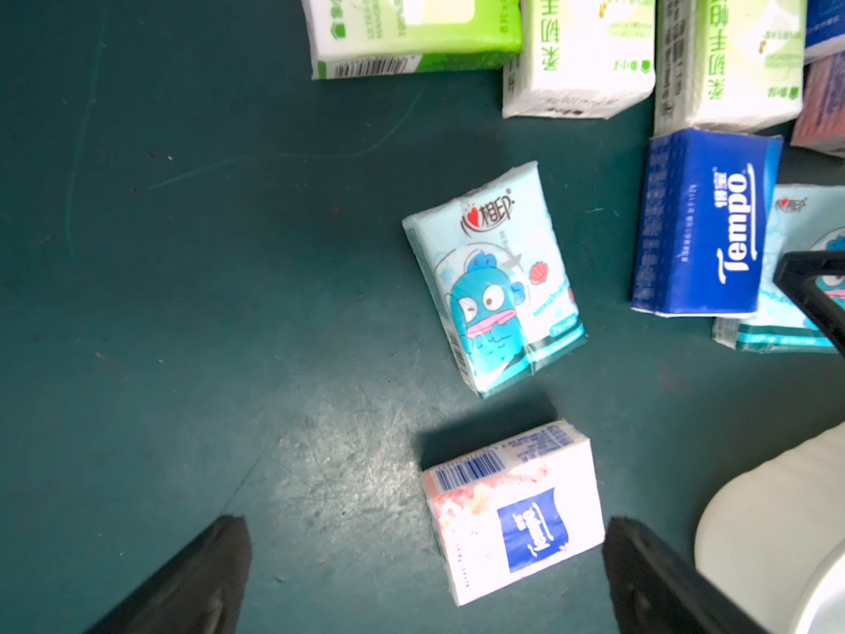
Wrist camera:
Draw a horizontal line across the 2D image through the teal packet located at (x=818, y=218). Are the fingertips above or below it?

below

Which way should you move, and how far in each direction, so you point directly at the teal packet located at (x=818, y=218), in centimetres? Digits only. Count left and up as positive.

-17.6, 4.8

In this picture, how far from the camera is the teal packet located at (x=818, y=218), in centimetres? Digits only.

17.6

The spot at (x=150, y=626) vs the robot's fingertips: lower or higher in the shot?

lower

